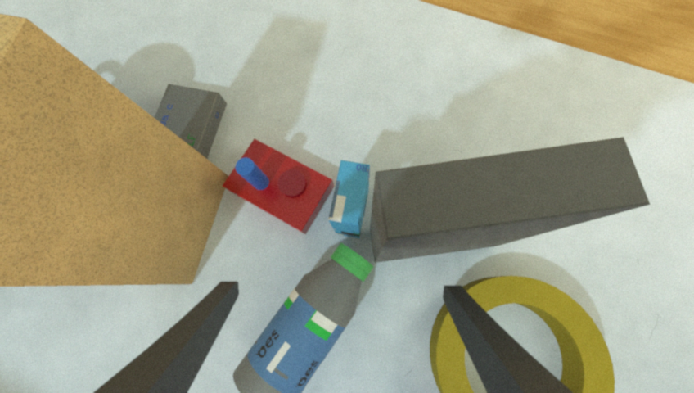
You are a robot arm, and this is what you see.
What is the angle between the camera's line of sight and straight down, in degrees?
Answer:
15
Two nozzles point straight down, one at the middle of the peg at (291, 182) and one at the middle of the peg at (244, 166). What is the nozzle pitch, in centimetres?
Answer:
3
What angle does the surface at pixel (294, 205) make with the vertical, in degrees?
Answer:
90
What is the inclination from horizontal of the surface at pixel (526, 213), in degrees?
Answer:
0
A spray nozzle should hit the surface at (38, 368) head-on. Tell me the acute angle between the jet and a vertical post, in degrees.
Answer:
0
